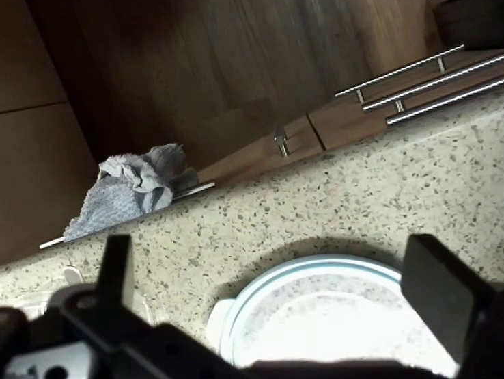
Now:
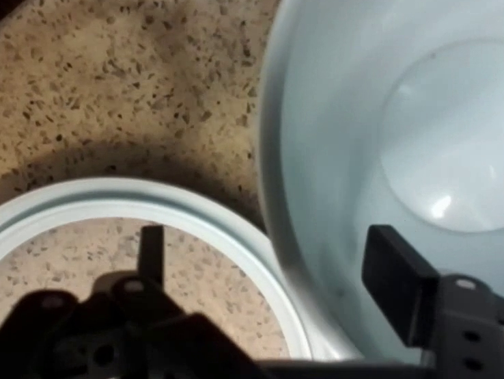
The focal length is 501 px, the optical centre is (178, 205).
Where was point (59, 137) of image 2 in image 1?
[349, 228]
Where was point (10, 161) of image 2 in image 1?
[317, 231]
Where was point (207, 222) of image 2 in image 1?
hidden
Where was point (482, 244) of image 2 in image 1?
out of view
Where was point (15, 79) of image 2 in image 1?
[337, 191]
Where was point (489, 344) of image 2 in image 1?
on the gripper
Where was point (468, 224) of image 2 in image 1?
out of view
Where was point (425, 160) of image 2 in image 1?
out of view
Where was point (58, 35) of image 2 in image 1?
[371, 177]
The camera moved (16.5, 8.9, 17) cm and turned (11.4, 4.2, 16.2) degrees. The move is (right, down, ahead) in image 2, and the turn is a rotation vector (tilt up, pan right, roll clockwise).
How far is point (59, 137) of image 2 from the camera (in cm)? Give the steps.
Same point in image 1: (349, 228)
Lens distortion: small
Corrected for the turn = (349, 228) rotated by (-11.4, -4.2, -16.2) degrees = (326, 283)
Shift in x = 326 - 59 = 267 px
Pixels from centre = 326 - 178 = 148 px
Depth = (focal length * move right - pixels from centre * move ahead) / shift = (501 * 16.5 - 148 * 17) / 267 = (8266.5 - 2516) / 267 = 5750.5 / 267 = 21.5 cm
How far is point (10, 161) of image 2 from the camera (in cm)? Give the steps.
Same point in image 1: (317, 231)
Lens distortion: small
Corrected for the turn = (317, 231) rotated by (-11.4, -4.2, -16.2) degrees = (297, 295)
Shift in x = 297 - 10 = 287 px
Pixels from centre = 297 - 178 = 119 px
Depth = (focal length * move right - pixels from centre * move ahead) / shift = (501 * 16.5 - 119 * 17) / 287 = (8266.5 - 2023) / 287 = 6243.5 / 287 = 21.8 cm
